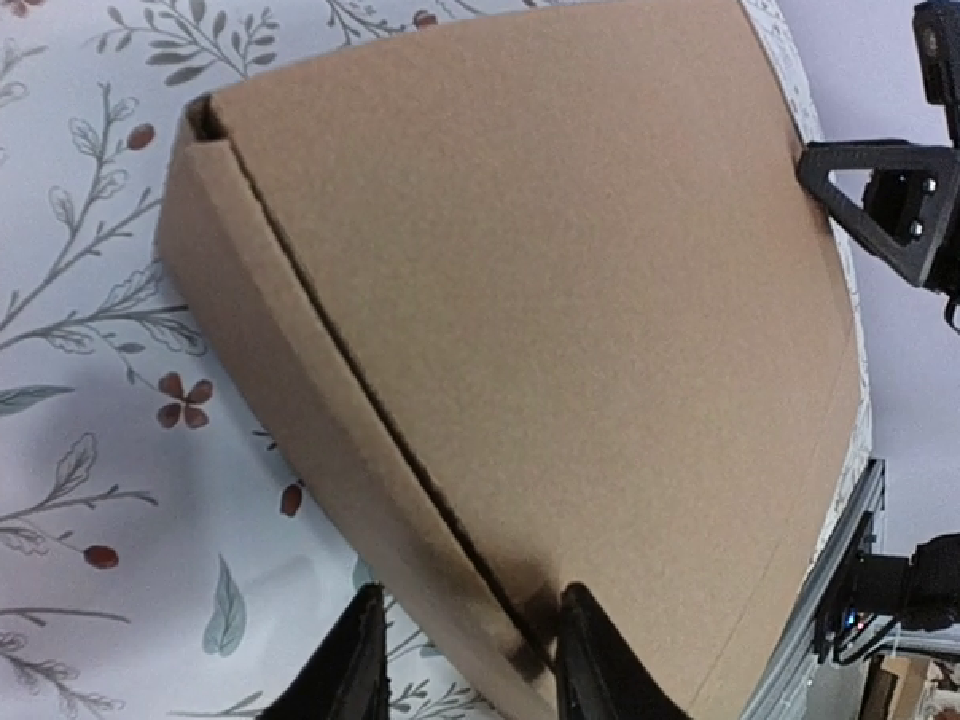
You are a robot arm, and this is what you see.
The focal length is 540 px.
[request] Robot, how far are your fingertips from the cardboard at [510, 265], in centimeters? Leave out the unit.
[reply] 6.5
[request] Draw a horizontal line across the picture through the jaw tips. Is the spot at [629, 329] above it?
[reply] yes
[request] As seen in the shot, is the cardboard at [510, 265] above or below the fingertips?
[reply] above
